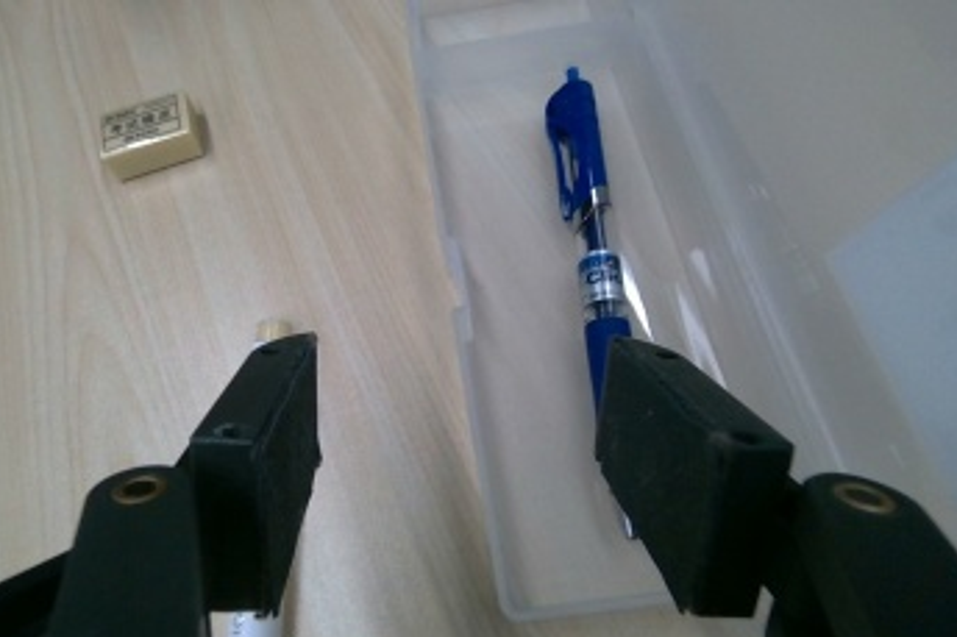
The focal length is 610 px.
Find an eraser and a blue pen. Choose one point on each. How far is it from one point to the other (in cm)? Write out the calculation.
Eraser: pixel (151, 134), depth ≈ 20.4 cm
Blue pen: pixel (571, 112), depth ≈ 18.9 cm
Gap in the image plane ≈ 13.8 cm
Depth gap = 20.4 − 18.9 = 1.5 cm
Distance = √(gap in the image plane² + depth gap²) = √(13.8² + 1.5²) = 13.9 cm
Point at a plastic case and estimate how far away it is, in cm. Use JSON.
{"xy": [797, 126], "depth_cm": 19.1}
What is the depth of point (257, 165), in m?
0.210
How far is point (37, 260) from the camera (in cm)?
20.3
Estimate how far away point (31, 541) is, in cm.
16.3
